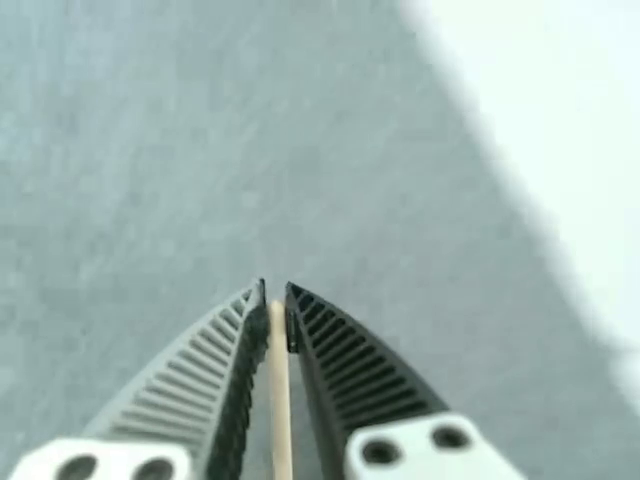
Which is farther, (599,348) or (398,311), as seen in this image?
(599,348)

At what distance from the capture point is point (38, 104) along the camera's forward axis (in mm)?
234

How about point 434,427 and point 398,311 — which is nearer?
point 434,427

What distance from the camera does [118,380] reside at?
21.3 cm

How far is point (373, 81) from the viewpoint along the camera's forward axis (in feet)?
1.094

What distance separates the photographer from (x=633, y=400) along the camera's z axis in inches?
14.44

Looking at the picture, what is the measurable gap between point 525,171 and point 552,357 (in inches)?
5.88

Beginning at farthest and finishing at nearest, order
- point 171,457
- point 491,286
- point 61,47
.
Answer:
point 491,286
point 61,47
point 171,457

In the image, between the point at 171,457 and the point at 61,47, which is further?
the point at 61,47

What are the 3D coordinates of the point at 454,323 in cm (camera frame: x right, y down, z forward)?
(9.2, 5.6, 30.7)

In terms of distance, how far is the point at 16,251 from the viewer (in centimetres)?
20.9

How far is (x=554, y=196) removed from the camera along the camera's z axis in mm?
373

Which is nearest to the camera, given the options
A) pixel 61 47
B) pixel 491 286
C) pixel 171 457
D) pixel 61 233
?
pixel 171 457

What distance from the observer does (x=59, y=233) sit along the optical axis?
219mm

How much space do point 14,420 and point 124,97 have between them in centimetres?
17.0

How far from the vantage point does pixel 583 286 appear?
1.236 feet

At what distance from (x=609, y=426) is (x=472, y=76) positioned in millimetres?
298

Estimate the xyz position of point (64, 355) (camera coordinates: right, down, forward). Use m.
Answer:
(-0.116, 0.052, 0.206)

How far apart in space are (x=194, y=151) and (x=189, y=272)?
0.072 m

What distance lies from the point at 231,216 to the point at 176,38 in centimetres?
12.0

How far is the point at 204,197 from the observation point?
0.841 feet

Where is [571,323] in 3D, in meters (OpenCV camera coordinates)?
(0.199, 0.065, 0.359)

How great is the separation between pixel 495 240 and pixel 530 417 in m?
0.127
